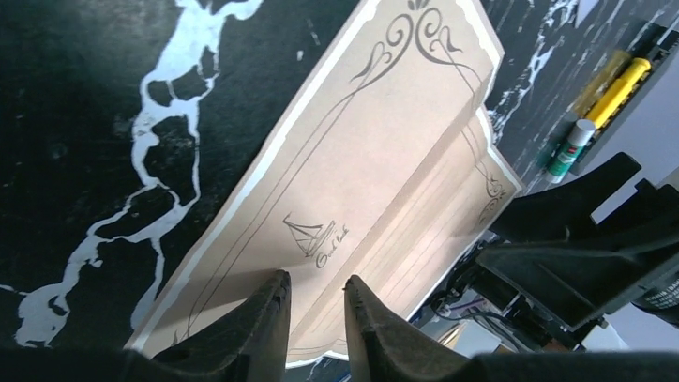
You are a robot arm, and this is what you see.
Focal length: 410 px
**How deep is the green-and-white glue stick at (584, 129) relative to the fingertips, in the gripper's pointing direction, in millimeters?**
269

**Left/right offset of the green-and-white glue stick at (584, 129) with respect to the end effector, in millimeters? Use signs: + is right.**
+279

